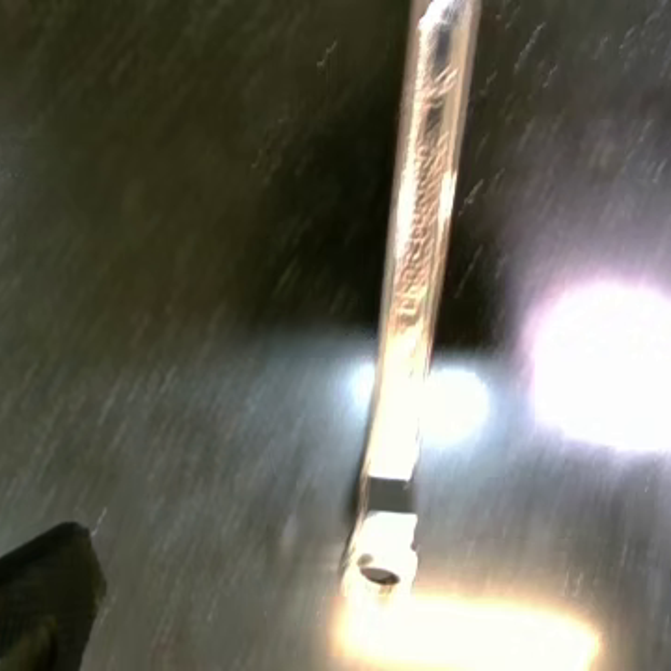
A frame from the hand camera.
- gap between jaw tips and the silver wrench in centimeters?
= 6.0
